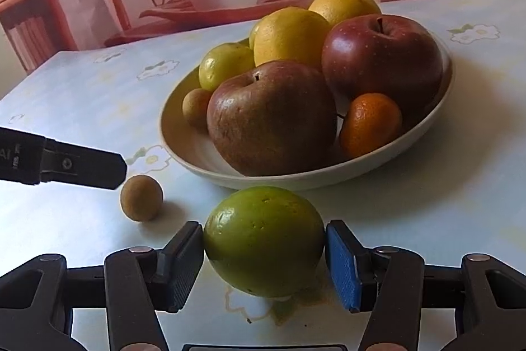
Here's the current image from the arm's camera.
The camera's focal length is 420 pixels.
If the green apple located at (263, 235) were mistakenly moved to exactly where the small brownish fruit located at (142, 192) is, would it shift to the left or right?
Left
When shrinking the frame from the left edge only, which survives the crop longest, the green apple or the small brownish fruit located at (142, 192)?
The green apple
Suppose the small brownish fruit located at (142, 192) and the green apple were aligned directly in front of the lens, one behind the other. Which would hide the other, the small brownish fruit located at (142, 192) or the green apple?
The green apple
